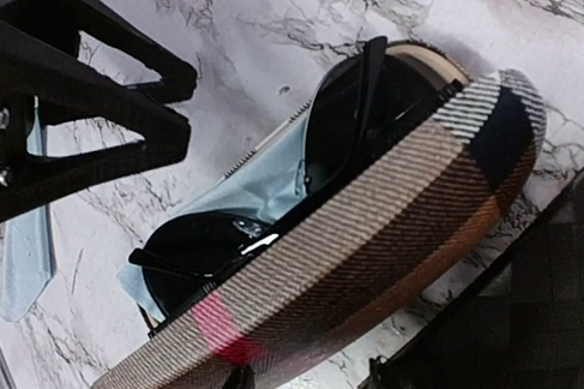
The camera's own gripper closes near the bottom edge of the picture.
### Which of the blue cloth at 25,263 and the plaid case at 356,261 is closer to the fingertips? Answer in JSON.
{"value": "plaid case"}

